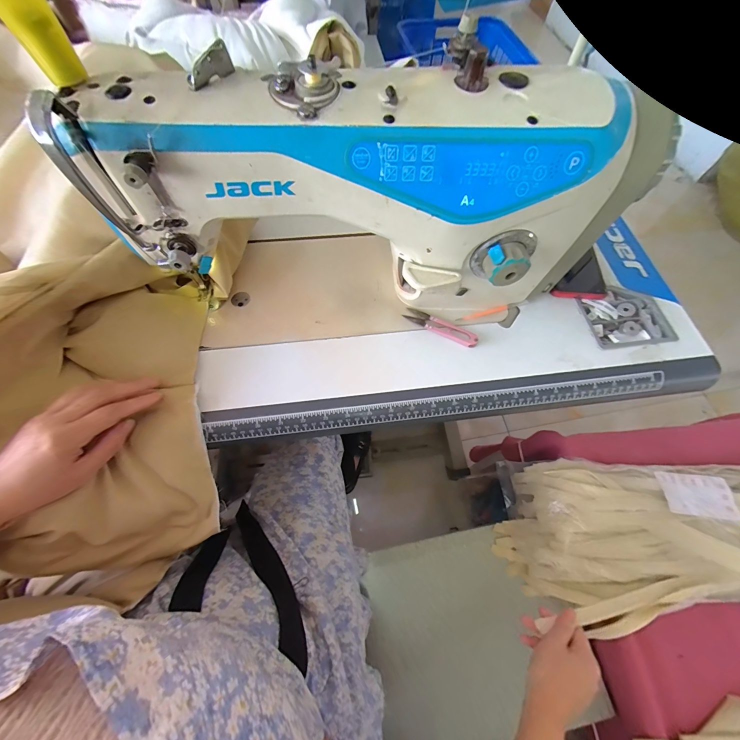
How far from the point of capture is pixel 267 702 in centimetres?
19.1

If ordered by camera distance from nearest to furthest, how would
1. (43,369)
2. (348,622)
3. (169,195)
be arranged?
(169,195) < (43,369) < (348,622)

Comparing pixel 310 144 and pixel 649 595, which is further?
pixel 649 595

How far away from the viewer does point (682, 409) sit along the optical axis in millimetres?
1146

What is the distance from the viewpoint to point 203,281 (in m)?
0.422

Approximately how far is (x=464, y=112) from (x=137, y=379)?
0.403m

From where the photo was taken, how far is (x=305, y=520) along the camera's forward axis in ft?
1.468

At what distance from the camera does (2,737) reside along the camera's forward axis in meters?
0.155

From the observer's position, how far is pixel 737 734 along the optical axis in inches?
15.55

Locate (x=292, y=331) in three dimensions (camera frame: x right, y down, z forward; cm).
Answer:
(-10.0, -4.9, 40.5)

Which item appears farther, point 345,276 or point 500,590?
point 500,590

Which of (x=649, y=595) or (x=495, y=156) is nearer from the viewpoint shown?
(x=495, y=156)

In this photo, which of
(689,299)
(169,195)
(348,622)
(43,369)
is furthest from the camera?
(689,299)

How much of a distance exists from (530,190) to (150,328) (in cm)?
41.8

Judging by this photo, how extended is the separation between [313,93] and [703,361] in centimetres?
54.0

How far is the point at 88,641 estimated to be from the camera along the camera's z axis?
17.2 centimetres

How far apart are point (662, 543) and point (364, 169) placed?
0.632 metres

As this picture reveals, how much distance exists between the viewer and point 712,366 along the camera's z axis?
407mm

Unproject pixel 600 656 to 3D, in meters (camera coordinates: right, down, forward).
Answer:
(0.349, 0.433, 0.475)

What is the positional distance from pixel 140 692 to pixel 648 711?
2.018 ft

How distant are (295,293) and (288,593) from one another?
0.382 m

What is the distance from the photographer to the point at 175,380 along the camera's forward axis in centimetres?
36.1

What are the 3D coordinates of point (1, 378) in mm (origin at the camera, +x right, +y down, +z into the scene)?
(-379, 9, 324)
